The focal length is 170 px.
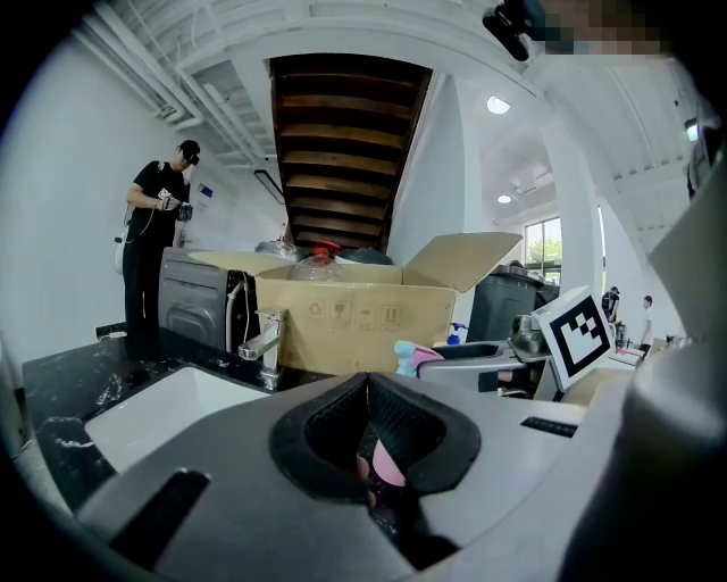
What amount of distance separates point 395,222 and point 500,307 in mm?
1808

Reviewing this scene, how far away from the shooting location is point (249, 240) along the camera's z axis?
8.877 feet

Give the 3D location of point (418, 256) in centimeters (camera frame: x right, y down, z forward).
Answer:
(28.4, -17.7, 88.2)

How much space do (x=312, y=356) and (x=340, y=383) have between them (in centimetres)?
38.0

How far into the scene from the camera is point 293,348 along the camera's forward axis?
0.426 m

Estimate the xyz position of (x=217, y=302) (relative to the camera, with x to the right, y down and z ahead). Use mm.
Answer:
(-644, 59, 612)

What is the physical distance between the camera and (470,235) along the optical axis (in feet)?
1.971

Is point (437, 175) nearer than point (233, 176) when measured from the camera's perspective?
Yes

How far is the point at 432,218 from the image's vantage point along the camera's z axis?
1.022 m

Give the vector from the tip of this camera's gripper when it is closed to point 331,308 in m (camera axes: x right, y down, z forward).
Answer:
(-0.088, -0.008, 0.288)

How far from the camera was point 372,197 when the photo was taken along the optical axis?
182.2 centimetres

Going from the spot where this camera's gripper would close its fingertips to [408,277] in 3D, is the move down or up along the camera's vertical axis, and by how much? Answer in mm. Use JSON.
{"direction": "up", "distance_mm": 111}

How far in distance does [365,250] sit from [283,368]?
3.633 ft

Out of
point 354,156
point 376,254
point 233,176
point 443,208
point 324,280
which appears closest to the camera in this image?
point 324,280

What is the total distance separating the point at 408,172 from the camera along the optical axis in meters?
1.848

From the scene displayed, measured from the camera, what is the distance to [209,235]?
77.25 inches

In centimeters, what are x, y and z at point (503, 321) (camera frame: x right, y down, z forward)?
(74.9, 17.2, 77.4)

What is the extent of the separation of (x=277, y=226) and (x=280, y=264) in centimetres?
293.3

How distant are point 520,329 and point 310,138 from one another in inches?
77.57

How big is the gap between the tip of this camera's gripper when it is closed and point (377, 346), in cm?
31.4

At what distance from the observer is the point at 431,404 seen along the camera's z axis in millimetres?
67

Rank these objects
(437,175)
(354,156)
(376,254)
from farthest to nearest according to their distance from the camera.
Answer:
(354,156), (376,254), (437,175)

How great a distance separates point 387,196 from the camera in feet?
5.936

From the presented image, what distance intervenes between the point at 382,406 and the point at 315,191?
2.203 meters

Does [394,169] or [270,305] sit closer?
[270,305]

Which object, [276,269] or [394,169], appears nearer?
[276,269]

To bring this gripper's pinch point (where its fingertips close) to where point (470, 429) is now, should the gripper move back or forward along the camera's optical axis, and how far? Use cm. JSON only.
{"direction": "back", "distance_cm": 6.3}
